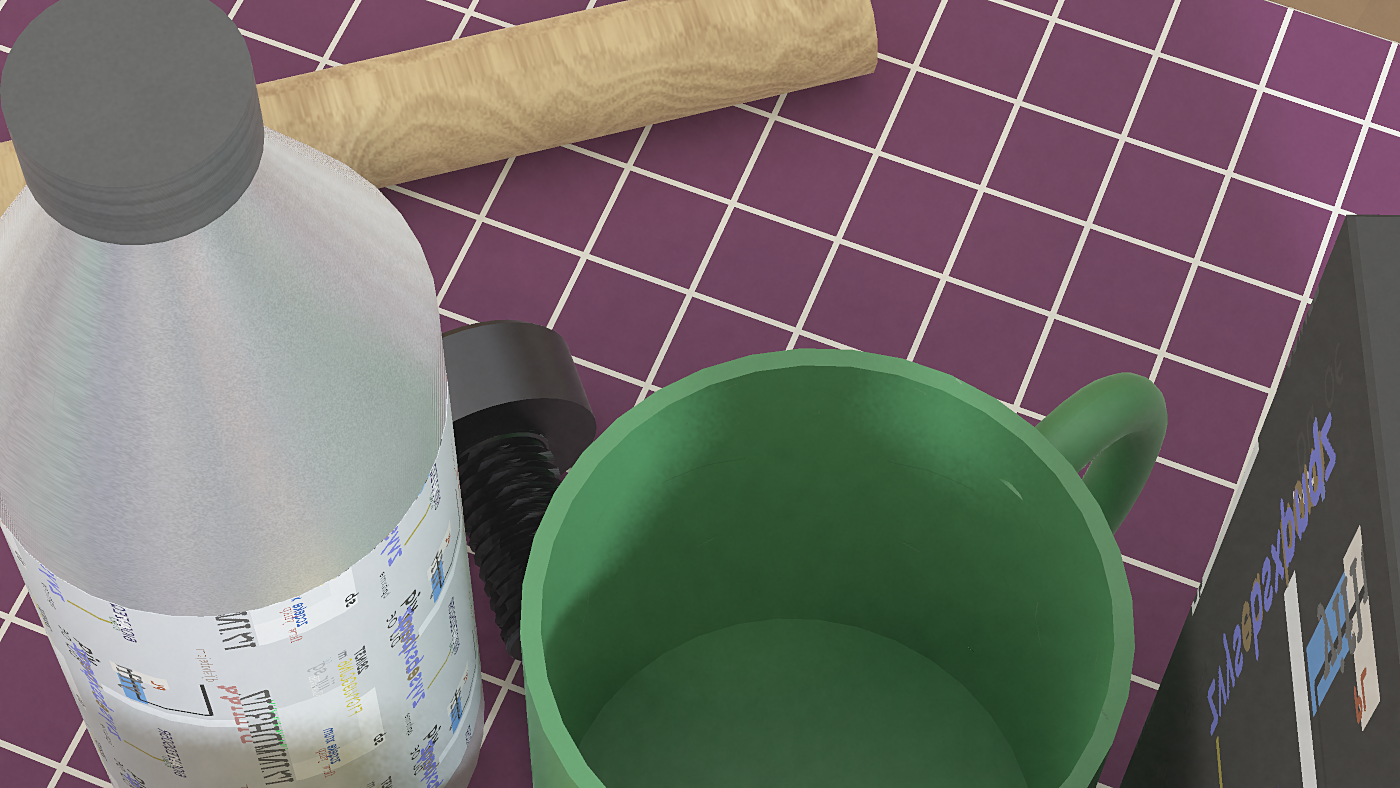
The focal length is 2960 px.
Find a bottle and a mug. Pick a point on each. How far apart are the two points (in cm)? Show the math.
Bottle: at (225, 424), depth: about 38.1 cm
Mug: at (837, 583), depth: about 52.1 cm
Difference in the image plane: about 9.0 cm
Depth difference = 52.1 - 38.1 = 14.0 cm
Distance = sqrt(difference in the image plane^2 + depth difference^2) = sqrt(9.0^2 + 14.0^2) = 16.6 cm
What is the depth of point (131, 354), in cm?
37.4
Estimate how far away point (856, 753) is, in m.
0.52
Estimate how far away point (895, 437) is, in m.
0.47
